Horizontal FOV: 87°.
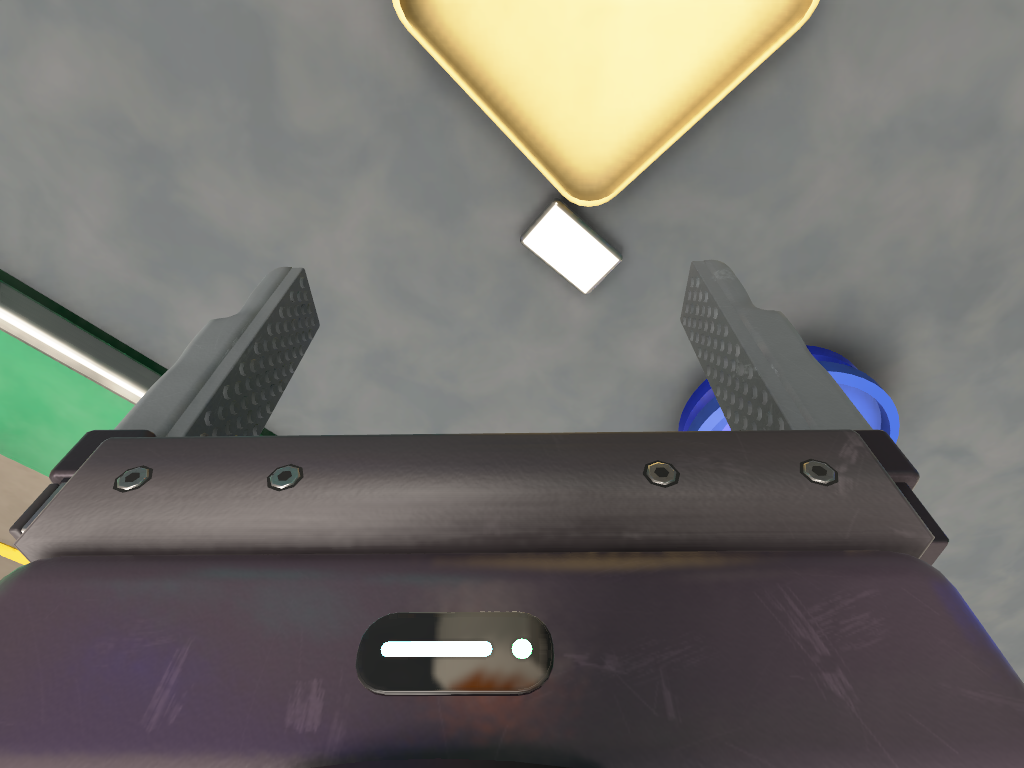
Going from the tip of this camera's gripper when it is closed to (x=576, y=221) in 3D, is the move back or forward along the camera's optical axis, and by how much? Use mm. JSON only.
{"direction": "forward", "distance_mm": 114}

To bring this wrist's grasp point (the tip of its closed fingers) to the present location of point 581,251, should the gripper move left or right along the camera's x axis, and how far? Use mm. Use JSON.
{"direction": "right", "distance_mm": 41}

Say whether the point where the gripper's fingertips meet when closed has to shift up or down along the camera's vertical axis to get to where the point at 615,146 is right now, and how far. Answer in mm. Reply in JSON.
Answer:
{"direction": "up", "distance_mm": 87}

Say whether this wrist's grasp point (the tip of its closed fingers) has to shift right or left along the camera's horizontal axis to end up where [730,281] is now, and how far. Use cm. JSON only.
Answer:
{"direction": "right", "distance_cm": 6.2}

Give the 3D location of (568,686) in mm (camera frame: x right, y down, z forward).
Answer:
(5, 28, 50)

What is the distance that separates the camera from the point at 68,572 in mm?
61

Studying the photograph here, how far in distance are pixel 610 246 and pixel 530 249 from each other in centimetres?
4.2

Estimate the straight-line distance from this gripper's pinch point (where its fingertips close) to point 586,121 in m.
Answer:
0.14

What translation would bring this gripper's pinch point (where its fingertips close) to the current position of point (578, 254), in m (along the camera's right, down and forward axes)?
(0.039, -0.041, 0.124)

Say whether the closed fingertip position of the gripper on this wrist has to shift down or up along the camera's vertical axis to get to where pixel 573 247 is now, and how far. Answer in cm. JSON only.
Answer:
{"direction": "up", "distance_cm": 4.5}

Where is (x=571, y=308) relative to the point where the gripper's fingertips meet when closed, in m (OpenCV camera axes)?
(0.039, -0.017, 0.152)

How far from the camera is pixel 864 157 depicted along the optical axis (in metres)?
0.26

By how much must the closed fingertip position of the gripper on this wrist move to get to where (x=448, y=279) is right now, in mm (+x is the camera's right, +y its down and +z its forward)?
(-31, -32, 142)

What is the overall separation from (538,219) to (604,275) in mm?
47

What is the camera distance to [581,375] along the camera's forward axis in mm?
342

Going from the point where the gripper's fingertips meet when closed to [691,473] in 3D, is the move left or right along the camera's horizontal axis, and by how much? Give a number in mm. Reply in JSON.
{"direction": "right", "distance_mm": 28}

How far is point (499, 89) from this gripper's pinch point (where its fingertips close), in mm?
135

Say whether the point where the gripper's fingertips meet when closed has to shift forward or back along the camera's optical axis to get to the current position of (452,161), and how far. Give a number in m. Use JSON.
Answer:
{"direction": "forward", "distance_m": 0.105}

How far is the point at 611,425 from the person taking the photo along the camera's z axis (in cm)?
36.6

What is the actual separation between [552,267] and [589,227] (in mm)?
28
